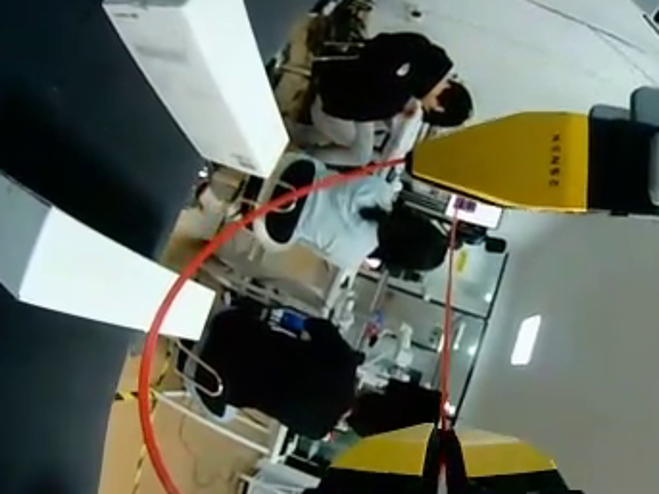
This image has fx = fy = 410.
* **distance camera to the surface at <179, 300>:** 1.3 feet
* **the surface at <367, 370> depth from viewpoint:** 9.7 feet
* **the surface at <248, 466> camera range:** 13.4 feet
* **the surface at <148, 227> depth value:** 1.5 feet
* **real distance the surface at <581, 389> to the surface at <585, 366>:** 0.7 feet
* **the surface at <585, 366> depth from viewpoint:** 8.8 feet
